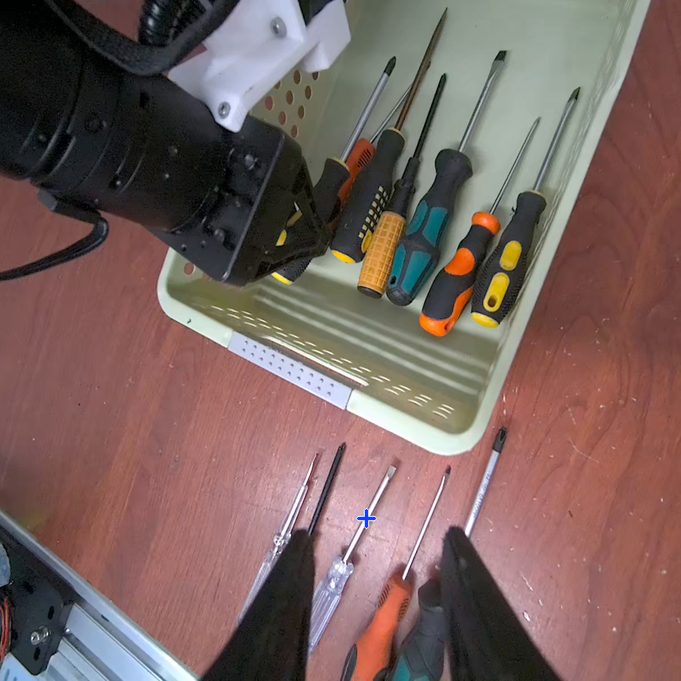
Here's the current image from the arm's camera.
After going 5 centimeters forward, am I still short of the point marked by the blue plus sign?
yes
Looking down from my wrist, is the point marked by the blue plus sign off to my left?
yes
